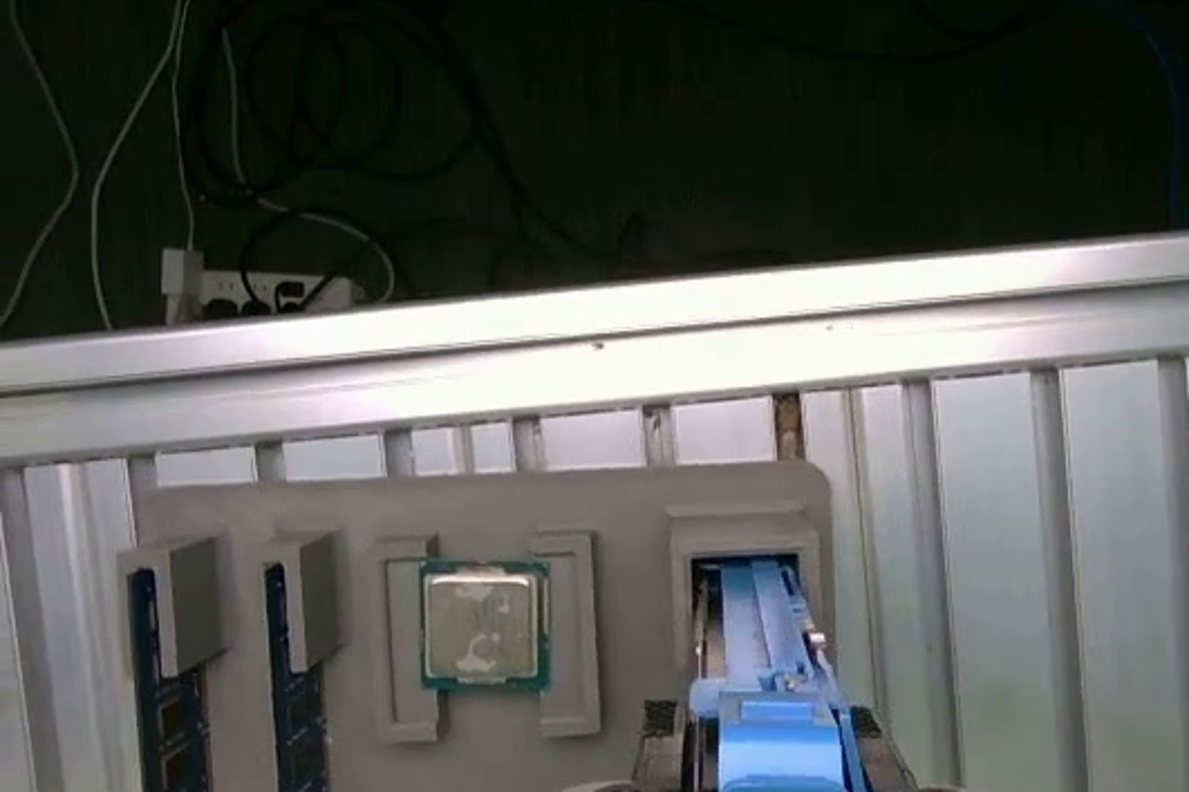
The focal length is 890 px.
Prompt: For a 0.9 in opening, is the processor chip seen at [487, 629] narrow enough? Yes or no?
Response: No

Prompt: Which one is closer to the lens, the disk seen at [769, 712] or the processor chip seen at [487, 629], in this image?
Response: The disk

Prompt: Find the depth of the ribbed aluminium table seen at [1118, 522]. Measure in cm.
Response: 27.5 cm

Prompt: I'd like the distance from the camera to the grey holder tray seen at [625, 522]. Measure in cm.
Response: 26.4 cm

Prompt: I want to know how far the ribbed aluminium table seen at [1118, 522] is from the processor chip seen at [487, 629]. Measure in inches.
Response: 7.6 in

